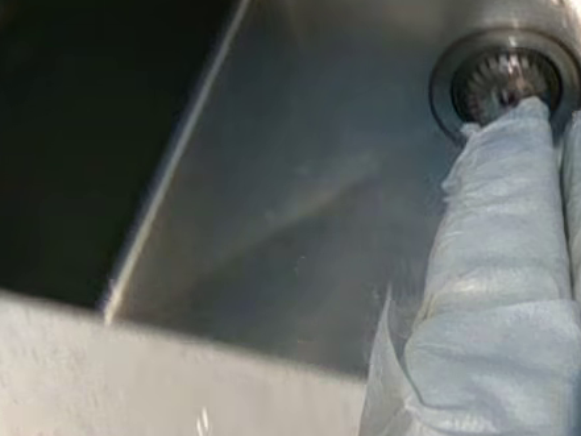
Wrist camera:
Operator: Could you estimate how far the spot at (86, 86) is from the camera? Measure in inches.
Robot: 22.4 in
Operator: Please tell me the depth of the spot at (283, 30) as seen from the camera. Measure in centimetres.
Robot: 69.5 cm
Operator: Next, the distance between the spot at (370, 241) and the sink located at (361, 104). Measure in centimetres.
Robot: 11.6 cm
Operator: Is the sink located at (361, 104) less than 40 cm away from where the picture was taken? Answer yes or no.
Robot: no
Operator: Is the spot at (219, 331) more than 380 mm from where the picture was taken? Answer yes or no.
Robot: yes
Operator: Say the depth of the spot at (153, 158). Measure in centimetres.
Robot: 64.7 cm
